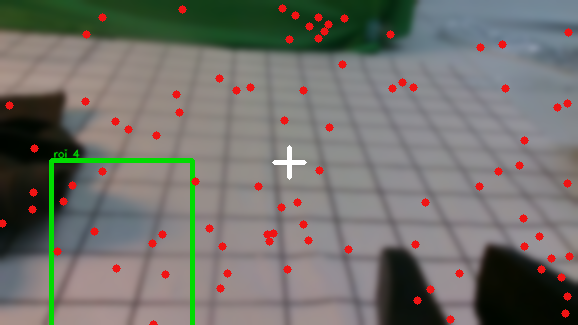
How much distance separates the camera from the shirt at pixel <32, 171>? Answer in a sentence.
The depth is 28 centimetres.
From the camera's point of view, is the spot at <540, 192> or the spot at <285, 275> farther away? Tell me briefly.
Looks like the spot at <540, 192>.
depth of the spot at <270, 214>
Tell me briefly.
34 centimetres.
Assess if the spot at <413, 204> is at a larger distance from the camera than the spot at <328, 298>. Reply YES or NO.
YES.
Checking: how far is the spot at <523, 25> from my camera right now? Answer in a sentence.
It's about 84 centimetres away.
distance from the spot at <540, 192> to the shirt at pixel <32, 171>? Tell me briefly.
Roughly 43 centimetres in a straight line.
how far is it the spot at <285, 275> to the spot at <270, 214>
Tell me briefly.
Straight line: 6 centimetres.
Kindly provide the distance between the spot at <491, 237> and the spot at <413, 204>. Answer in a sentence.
That's roughly 7 centimetres.
